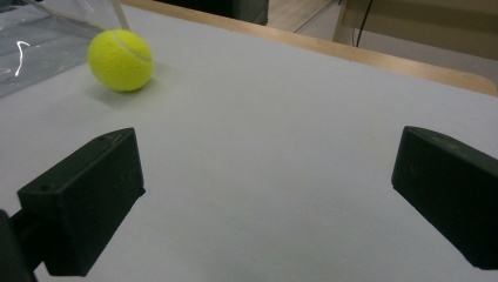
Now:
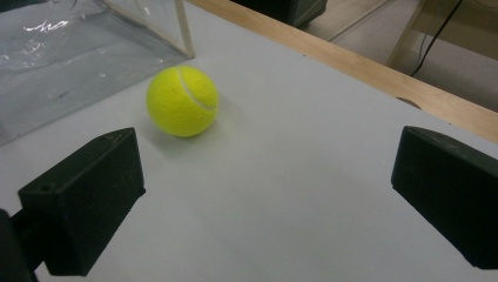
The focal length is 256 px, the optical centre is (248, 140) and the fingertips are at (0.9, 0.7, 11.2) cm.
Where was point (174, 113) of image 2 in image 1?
[112, 63]
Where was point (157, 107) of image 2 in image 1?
[97, 60]
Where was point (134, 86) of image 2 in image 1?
[79, 66]
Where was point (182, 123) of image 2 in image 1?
[121, 72]
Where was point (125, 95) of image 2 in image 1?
[71, 73]
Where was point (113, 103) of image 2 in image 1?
[61, 80]
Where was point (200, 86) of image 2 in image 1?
[133, 40]
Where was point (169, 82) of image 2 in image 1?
[105, 39]
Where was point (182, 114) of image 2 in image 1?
[119, 63]
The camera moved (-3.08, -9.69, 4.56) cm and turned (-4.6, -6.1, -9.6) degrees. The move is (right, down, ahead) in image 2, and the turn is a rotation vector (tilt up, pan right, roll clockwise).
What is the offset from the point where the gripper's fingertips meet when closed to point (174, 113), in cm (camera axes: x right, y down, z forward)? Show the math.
In image 1: (112, 63)
Lens distortion: small
Corrected for the turn = (112, 63) rotated by (4.6, 6.1, 9.6) degrees = (157, 25)
Parallax in y = 25 - 113 = -88 px
Pixels from centre = 25 - 140 = -115 px
Depth = (focal length * move down - pixels from centre * move ahead) / parallax = (256 * (-9.69) - (-115) * 4.56) / (-88) = (-2480.64 - (-524.4)) / (-88) = -1956.24 / (-88) = 22.2 cm
Right of the camera = (x - centre x) * depth / focal length = (174 - 248) * 22.2 / 256 = -6.4 cm
Down from the camera = (y - centre y) * depth / focal length = (113 - 140) * 22.2 / 256 = -2.3 cm
From the fingertips = (right, down, depth) - fingertips = (-6.4, -2.3, 22.2) - (0.9, 0.7, 11.2) = (-7.3, -3.0, 11.0) cm
Between the fingers? no
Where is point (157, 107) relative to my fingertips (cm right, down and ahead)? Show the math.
In image 1: (97, 60)
Lens distortion: small
Corrected for the turn = (97, 60) rotated by (4.6, 6.1, 9.6) degrees = (144, 20)
Parallax in y = 20 - 107 = -87 px
Pixels from centre = 20 - 140 = -120 px
Depth = (focal length * move down - pixels from centre * move ahead) / parallax = (256 * (-9.69) - (-120) * 4.56) / (-87) = (-2480.64 - (-547.2)) / (-87) = -1933.44 / (-87) = 22.2 cm
Right of the camera = (x - centre x) * depth / focal length = (157 - 248) * 22.2 / 256 = -7.9 cm
Down from the camera = (y - centre y) * depth / focal length = (107 - 140) * 22.2 / 256 = -2.9 cm
From the fingertips = (right, down, depth) - fingertips = (-7.9, -2.9, 22.2) - (0.9, 0.7, 11.2) = (-8.8, -3.6, 11.0) cm
Between the fingers? no
